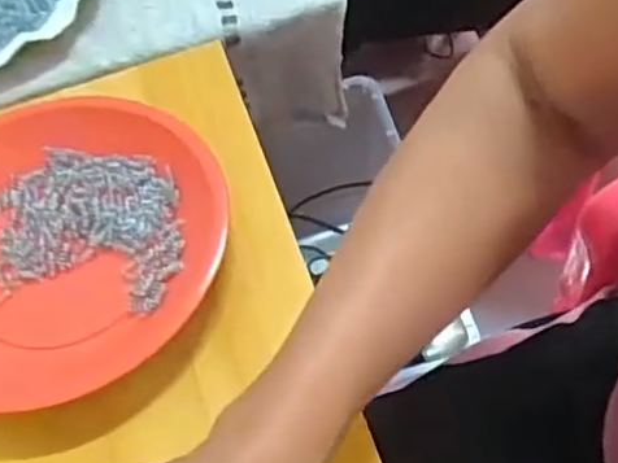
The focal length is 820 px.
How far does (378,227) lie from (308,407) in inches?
3.34

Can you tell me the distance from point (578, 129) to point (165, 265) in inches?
8.88

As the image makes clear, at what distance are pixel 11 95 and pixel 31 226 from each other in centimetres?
15.2

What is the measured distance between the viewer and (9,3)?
2.035ft

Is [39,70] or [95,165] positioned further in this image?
[39,70]

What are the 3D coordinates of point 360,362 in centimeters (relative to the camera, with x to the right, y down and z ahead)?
(2.1, 5.5, 33.8)

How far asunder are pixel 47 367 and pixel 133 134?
0.473 ft

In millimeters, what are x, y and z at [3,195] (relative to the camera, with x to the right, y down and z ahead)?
(-178, -20, 491)

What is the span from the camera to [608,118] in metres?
0.352

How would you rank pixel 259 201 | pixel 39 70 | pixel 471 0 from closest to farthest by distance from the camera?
pixel 259 201 → pixel 39 70 → pixel 471 0

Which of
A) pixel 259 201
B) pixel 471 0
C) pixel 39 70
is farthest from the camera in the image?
pixel 471 0

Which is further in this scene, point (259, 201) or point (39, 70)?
point (39, 70)

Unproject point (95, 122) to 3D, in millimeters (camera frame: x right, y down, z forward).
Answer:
(-123, -62, 489)

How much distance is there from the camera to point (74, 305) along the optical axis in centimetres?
44.6

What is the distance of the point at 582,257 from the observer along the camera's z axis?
532 millimetres

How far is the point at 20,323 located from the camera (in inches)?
17.42

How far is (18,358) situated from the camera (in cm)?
42.5

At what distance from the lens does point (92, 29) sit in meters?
0.606

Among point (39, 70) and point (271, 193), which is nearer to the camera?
point (271, 193)

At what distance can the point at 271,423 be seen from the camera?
321mm

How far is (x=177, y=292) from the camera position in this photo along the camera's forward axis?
43.6cm

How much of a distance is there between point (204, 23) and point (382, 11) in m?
0.277

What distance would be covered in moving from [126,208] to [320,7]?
0.733ft
